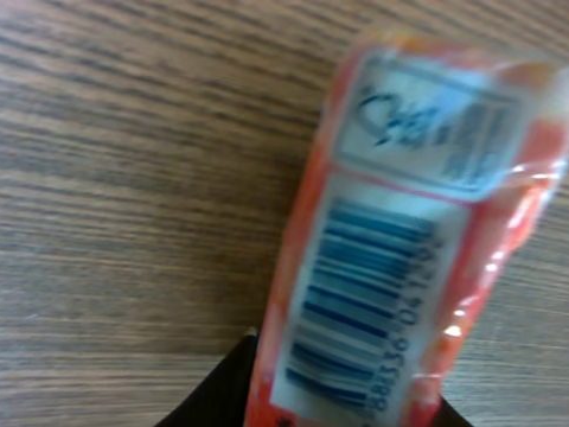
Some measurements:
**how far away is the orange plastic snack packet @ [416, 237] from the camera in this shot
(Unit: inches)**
About 2.1 inches.

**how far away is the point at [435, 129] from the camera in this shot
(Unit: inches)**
About 2.1 inches.

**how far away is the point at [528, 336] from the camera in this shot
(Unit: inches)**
About 5.2 inches.

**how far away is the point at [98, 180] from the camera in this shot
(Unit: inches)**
About 3.2 inches.

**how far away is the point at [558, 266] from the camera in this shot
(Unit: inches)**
About 4.9 inches.

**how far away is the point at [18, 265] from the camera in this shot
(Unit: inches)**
About 3.2 inches.

